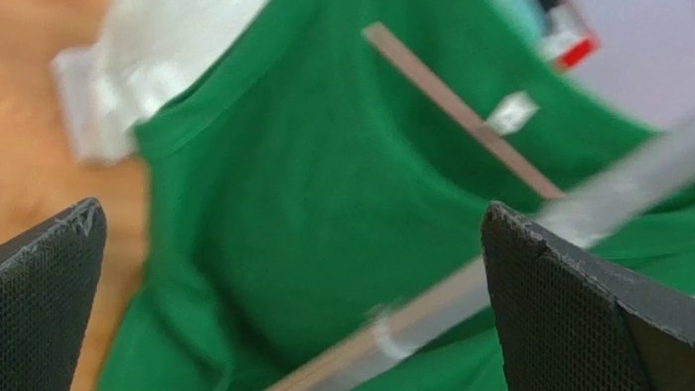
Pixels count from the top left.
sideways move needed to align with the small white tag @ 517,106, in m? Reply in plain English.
Seen from the wrist camera, the small white tag @ 517,106 is offset from the fingertips by 0.105m right.
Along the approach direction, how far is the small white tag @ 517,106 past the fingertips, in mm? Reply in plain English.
The along-axis distance from the fingertips to the small white tag @ 517,106 works out to 124mm.
